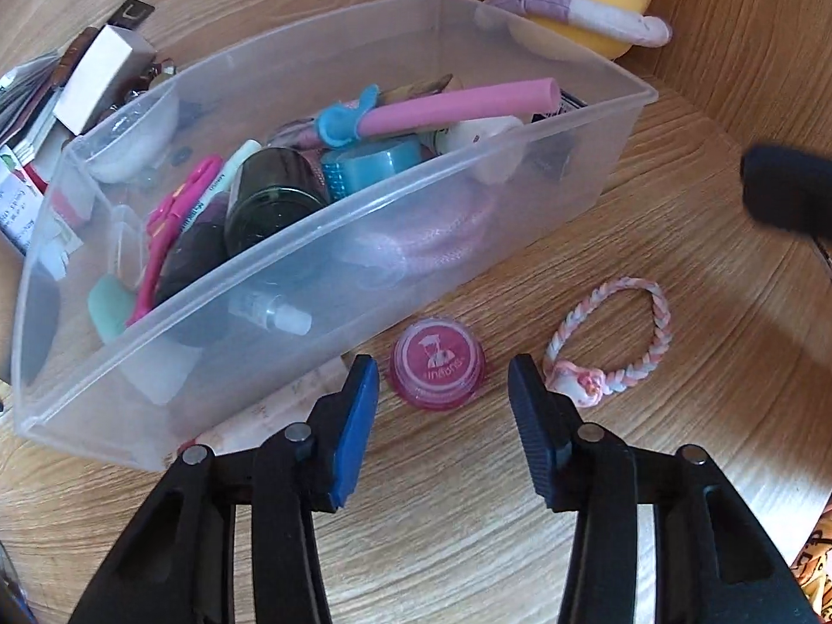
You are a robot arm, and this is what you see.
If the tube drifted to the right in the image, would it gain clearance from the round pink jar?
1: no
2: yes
1
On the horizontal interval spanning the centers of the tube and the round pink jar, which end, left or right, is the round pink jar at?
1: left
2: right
2
